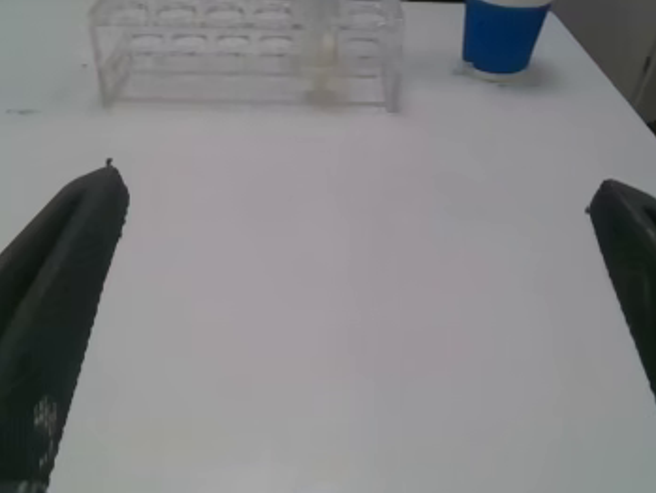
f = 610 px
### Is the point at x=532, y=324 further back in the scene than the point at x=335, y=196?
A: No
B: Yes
A

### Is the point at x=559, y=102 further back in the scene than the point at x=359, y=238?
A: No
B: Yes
B

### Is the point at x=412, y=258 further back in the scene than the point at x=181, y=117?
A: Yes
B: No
B

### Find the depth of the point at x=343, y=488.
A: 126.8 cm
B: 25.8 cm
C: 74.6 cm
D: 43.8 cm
B

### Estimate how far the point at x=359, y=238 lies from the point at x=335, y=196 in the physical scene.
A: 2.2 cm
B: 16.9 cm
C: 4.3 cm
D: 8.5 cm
C

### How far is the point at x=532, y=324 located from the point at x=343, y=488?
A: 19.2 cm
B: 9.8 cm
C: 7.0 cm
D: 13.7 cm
D

